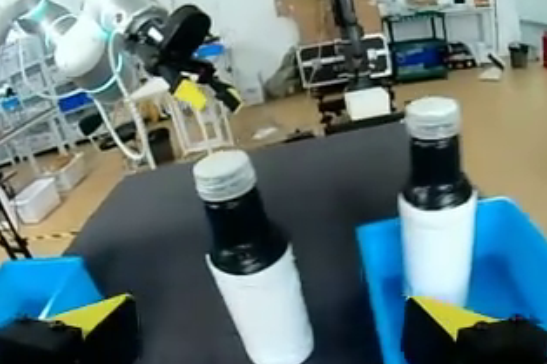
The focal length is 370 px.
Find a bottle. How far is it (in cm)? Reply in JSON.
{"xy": [249, 258], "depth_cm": 25.0}
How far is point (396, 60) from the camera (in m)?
3.781
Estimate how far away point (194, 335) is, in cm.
36.0
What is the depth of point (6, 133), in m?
2.481
